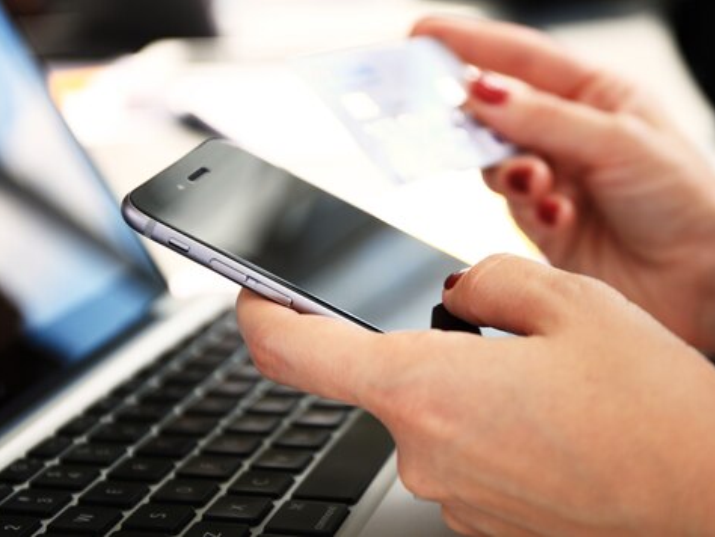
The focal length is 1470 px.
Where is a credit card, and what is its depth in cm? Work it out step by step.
Position in the image: (405, 106)
Endpoints: (302, 56), (500, 160)
Span in the image = √((500 − 302)² + (160 − 56)²) = 224 px
Actual span ≈ 7.3 cm
Depth = focal length × actual span / span in the image = 1470 × 7.3 / 224 = 47.9 cm
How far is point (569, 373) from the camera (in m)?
0.337
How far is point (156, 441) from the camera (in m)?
0.399
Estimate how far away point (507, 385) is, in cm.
33.3
